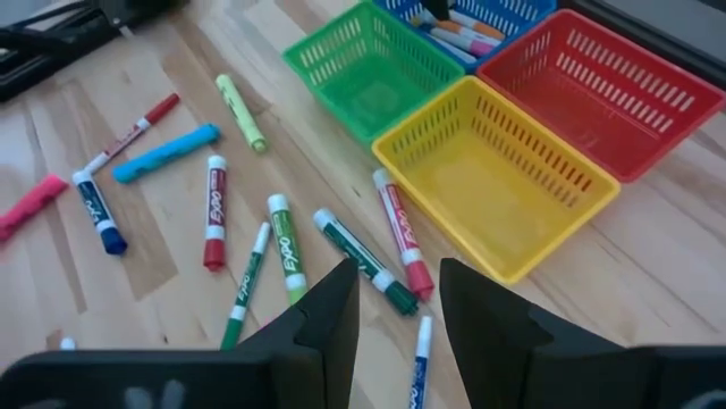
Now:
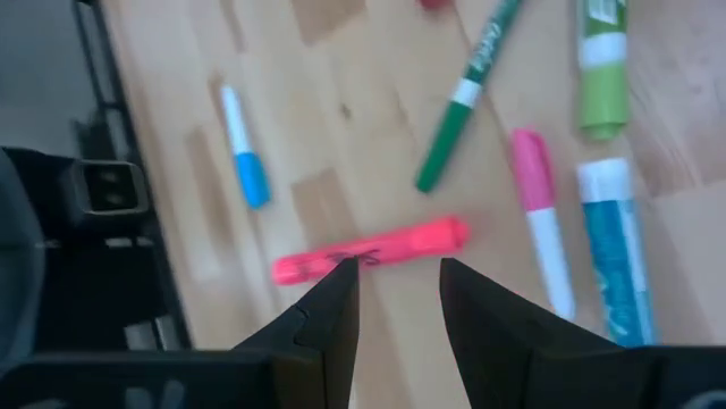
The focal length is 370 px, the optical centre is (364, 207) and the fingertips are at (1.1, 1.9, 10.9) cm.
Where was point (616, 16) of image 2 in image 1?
[295, 267]
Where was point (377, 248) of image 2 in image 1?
out of view
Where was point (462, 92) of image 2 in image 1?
[235, 312]
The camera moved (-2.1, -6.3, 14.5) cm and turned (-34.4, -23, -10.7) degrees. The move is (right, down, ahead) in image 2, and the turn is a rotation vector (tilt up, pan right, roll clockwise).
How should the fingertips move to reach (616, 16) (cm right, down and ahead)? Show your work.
Same point in image 1: (295, 267)
Lens distortion: small
With the camera's turn undone = (295, 267) rotated by (34.4, 23, 10.7) degrees = (463, 30)
Shift in x = 463 − 616 = -153 px
Pixels from centre = 463 − 364 = 99 px
Depth = (focal length × move right − pixels from centre × move ahead) / shift = (370 × (-2.1) − 99 × 14.5) / (-153) = (-777 − 1435.5) / (-153) = -2212.5 / (-153) = 14.5 cm
Right of the camera ≈ 10.0 cm
Down from the camera ≈ -7.6 cm
From the fingertips = (right, down, depth) − fingertips = (10.0, -7.6, 14.5) − (1.1, 1.9, 10.9) = (8.9, -9.5, 3.6) cm
If I closed now, would that point be between the fingertips? no
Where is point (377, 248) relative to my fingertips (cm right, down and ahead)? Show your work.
Same point in image 1: out of view, so can't triangulate
Depth by eye ≈ 19.5 cm
Right of the camera = (x − centre x) × depth / focal length = (377 − 364) × 19.5 / 370 = 0.7 cm
Down from the camera = (y − centre y) × depth / focal length = (248 − 207) × 19.5 / 370 = 2.2 cm
From the fingertips = (right, down, depth) − fingertips = (0.7, 2.2, 19.5) − (1.1, 1.9, 10.9) = (-0.4, 0.3, 8.6) cm
If I closed now, would that point be between the fingertips? no
